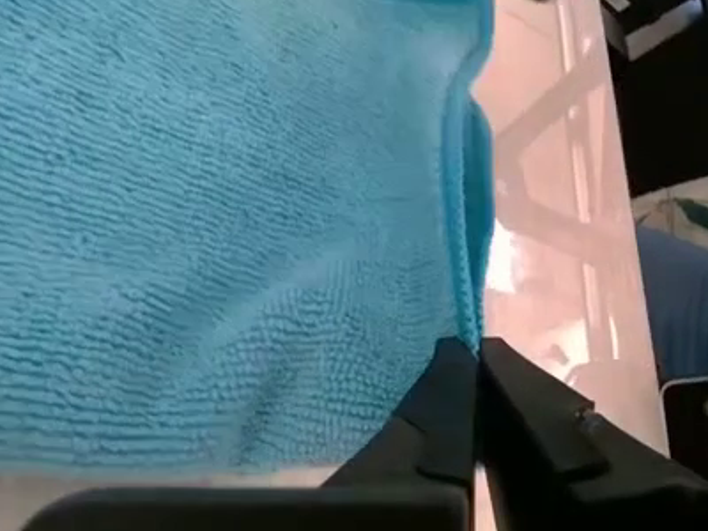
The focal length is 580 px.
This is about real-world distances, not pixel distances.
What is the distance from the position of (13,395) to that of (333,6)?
135 mm

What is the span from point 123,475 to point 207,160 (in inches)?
2.71

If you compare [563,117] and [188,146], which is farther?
[563,117]

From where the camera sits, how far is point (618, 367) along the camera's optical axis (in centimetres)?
22.7

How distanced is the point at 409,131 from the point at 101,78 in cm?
8.9

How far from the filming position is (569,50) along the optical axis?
0.922ft

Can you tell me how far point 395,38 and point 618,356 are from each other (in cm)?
15.4

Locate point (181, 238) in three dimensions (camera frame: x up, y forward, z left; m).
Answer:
(0.006, 0.127, 0.036)

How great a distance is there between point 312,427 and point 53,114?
83 millimetres

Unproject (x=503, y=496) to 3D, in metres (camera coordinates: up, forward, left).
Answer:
(-0.032, 0.078, -0.021)

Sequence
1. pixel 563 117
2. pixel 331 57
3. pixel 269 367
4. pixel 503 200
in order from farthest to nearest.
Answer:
pixel 563 117 → pixel 503 200 → pixel 331 57 → pixel 269 367

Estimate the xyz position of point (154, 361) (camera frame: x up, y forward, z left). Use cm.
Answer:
(-1.9, 11.5, 3.8)

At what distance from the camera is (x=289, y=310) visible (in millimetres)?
135

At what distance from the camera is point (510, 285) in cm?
20.0

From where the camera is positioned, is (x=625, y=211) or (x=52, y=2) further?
(x=625, y=211)

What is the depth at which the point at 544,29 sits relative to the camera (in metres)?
0.27

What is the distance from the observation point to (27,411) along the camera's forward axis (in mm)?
100

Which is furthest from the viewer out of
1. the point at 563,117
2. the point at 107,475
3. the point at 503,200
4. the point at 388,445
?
the point at 563,117

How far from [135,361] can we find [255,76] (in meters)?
0.08

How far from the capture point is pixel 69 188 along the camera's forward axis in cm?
11.7

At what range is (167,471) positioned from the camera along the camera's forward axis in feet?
0.37

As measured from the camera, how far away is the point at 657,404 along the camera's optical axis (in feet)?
0.78

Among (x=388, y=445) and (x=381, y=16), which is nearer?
(x=388, y=445)
